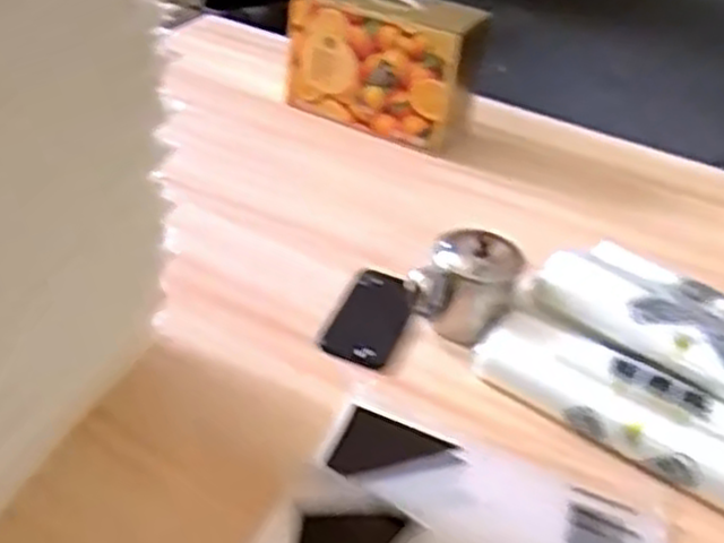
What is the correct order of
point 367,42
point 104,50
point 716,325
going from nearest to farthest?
1. point 104,50
2. point 716,325
3. point 367,42

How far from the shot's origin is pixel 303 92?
1216mm

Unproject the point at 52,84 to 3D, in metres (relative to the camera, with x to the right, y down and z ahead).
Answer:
(-0.192, -0.117, 0.495)

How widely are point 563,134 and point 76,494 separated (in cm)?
81.2

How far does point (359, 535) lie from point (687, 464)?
34.2 centimetres

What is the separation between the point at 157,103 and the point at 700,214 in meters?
0.761

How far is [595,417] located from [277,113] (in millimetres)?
642

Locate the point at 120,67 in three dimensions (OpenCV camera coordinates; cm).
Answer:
(-17.1, -14.6, 57.2)

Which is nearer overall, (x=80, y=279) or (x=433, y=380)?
(x=80, y=279)

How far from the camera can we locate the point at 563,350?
85.5 centimetres

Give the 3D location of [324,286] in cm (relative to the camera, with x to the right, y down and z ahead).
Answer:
(-4.5, 1.7, 95.3)

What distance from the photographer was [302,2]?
3.756 ft

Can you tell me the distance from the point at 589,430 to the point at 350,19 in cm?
60.9

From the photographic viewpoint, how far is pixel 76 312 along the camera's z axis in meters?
0.622

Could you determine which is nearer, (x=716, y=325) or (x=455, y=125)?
(x=716, y=325)

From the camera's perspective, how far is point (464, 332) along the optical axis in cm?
89.9

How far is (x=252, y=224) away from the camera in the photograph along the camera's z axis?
3.349 feet

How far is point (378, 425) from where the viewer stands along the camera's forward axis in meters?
0.787

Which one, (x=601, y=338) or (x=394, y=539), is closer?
(x=394, y=539)

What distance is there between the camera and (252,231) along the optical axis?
1.010 metres

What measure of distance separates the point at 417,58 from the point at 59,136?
0.677 metres

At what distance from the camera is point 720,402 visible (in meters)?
0.803

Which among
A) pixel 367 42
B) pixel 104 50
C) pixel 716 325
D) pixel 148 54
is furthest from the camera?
pixel 367 42
